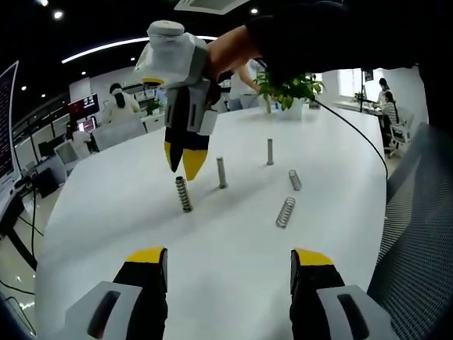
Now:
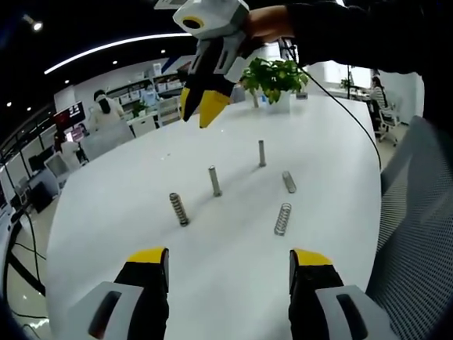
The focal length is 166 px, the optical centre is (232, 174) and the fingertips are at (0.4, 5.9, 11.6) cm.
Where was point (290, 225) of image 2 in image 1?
[292, 219]
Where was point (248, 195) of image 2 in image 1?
[253, 189]
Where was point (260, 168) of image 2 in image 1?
[268, 166]
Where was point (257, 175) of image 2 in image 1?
[263, 172]
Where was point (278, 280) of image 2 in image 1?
[278, 274]
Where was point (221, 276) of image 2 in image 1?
[222, 268]
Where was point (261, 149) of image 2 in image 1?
[270, 147]
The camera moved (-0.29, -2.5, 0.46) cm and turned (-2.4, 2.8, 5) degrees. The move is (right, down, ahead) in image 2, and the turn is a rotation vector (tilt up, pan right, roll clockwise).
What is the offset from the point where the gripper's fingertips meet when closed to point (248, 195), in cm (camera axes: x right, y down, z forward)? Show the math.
Match in image 1: (253, 189)
Lens distortion: small
Corrected for the turn = (253, 189) rotated by (2.4, -2.8, -5) degrees = (246, 180)
Parallax in y = 180 - 195 = -15 px
Pixels from centre = 180 - 174 = 6 px
Depth = (focal length * move down - pixels from centre * move ahead) / parallax = (166 * (-2.5) - 6 * 0.46) / (-15) = (-415 - 2.76) / (-15) = -417.76 / (-15) = 27.9 cm
Right of the camera = (x - centre x) * depth / focal length = (248 - 232) * 27.9 / 166 = 2.7 cm
Down from the camera = (y - centre y) * depth / focal length = (195 - 174) * 27.9 / 166 = 3.5 cm
From the fingertips = (right, down, depth) - fingertips = (2.7, 3.5, 27.9) - (0.4, 5.9, 11.6) = (2.3, -2.4, 16.3) cm
Would closing now pinch that exact spot? no
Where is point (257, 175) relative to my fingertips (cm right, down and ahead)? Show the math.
Match in image 1: (263, 172)
Lens distortion: too large to triangulate
Estimated depth ~ 33.8 cm
Right of the camera = (x - centre x) * depth / focal length = (257 - 232) * 33.8 / 166 = 5.1 cm
Down from the camera = (y - centre y) * depth / focal length = (175 - 174) * 33.8 / 166 = 0.2 cm
From the fingertips = (right, down, depth) - fingertips = (5.1, 0.2, 33.8) - (0.4, 5.9, 11.6) = (4.7, -5.7, 22.2) cm
Would closing now pinch that exact spot? no
